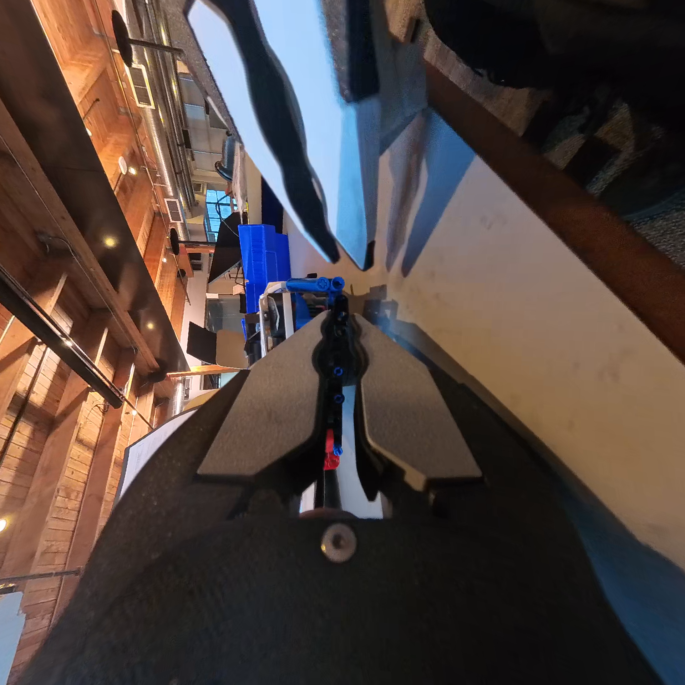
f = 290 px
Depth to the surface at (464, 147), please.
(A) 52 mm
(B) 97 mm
(B)
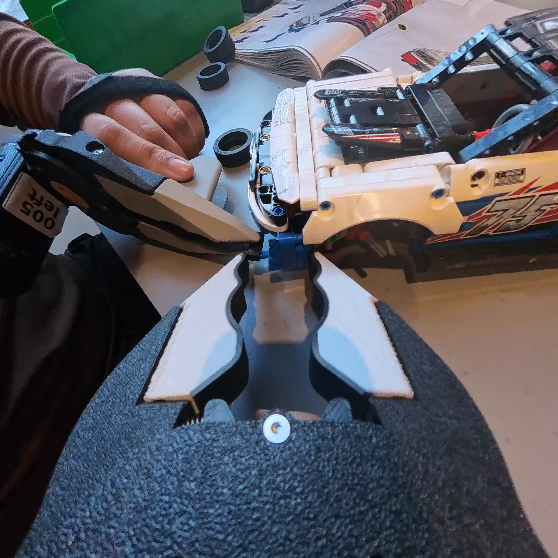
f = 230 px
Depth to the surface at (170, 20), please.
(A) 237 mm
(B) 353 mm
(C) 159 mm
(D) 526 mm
(B)
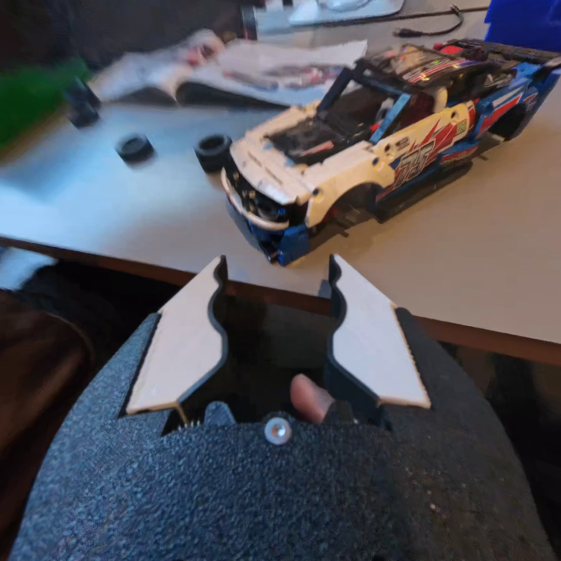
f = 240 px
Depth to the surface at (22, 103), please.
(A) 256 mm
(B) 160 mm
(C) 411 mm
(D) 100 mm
(C)
